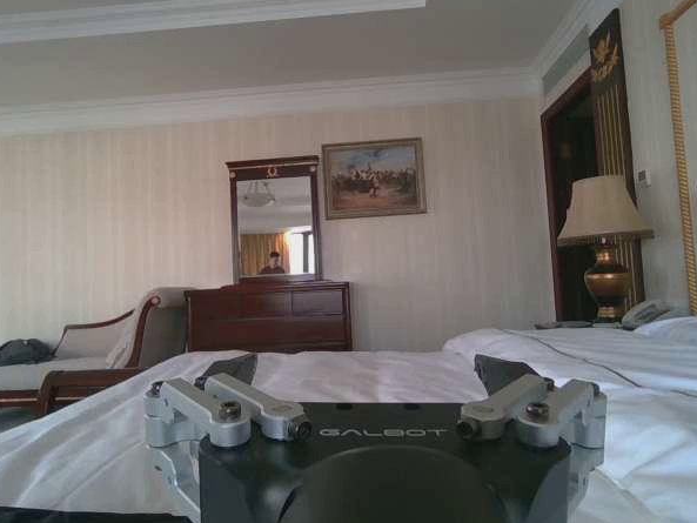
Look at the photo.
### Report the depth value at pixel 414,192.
Approximately 362 centimeters.

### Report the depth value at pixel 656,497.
Approximately 41 centimeters.

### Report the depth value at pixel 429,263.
Approximately 359 centimeters.

